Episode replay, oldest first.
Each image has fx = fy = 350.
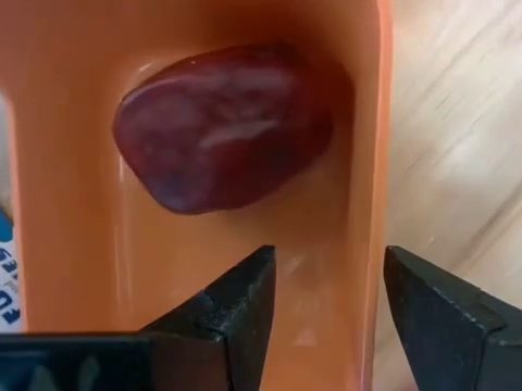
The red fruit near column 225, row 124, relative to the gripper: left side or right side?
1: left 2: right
1
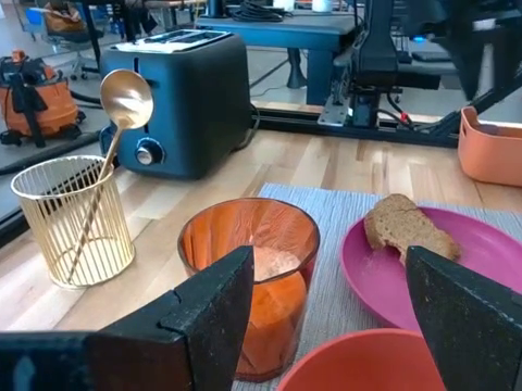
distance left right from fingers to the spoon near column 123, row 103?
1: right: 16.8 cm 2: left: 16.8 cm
2
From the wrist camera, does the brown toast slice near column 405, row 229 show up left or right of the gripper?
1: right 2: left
1
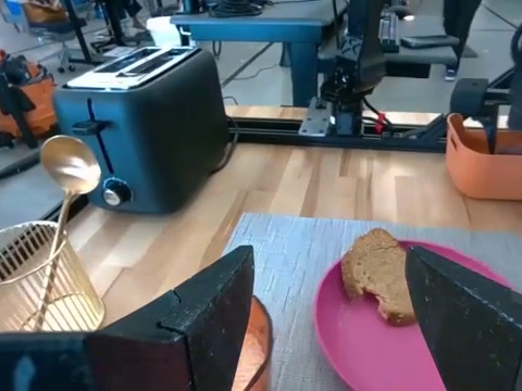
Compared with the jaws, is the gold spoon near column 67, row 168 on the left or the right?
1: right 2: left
2
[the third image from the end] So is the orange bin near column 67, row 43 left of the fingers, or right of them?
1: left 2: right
1
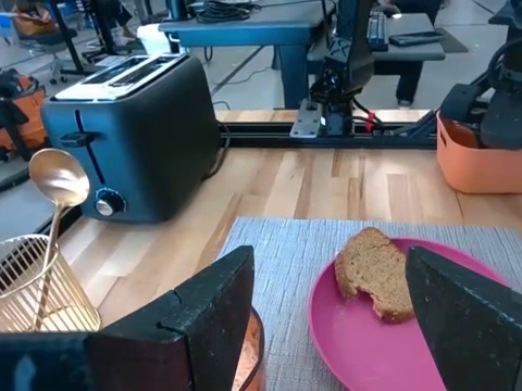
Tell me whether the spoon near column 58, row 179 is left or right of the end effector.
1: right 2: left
2
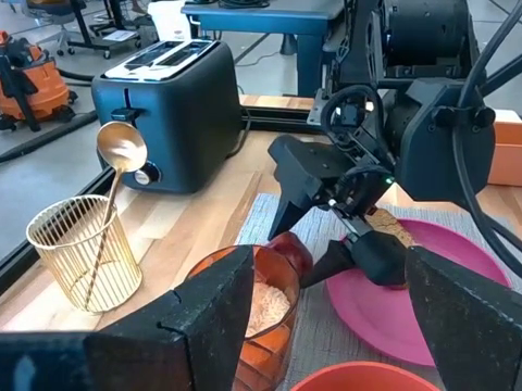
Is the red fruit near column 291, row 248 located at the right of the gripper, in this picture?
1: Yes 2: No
2
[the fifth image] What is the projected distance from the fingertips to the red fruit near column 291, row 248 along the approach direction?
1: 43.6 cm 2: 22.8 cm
2
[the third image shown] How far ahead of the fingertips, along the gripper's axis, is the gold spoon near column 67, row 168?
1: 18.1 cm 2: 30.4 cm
1
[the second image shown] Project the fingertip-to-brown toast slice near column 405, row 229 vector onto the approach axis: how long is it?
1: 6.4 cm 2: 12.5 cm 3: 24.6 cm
3
